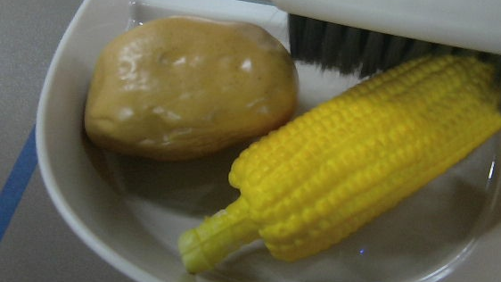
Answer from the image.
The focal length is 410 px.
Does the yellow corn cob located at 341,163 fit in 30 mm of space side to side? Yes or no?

no

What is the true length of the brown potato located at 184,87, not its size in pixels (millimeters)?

about 87 mm

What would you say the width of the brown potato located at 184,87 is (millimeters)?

about 59 mm

